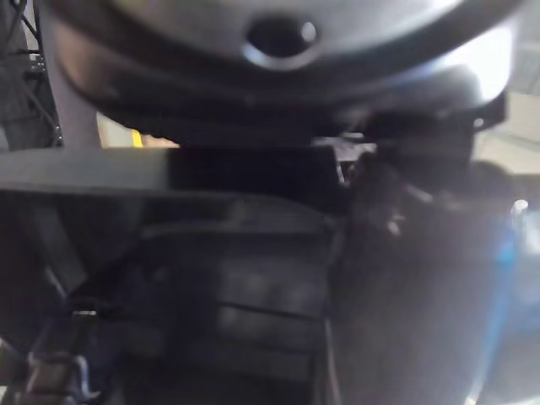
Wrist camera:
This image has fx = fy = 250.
[request] Estimate the camera's range to the spot at pixel [488, 98]. In centimeters, please. Format: JSON
[reply] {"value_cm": 5.0}
[request] Where along the depth axis is the spot at pixel [191, 84], counting from the camera? In centimeters, please. Format: JSON
[reply] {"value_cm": 4.9}
[request] If I drew a straight line from the spot at pixel [488, 98] to the spot at pixel [304, 184], how long would it be? In centimeters, please. Format: JSON
[reply] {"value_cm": 4.2}
[request] depth of the spot at pixel [51, 305]
In centimeters, please. Format: JSON
[reply] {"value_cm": 11.4}
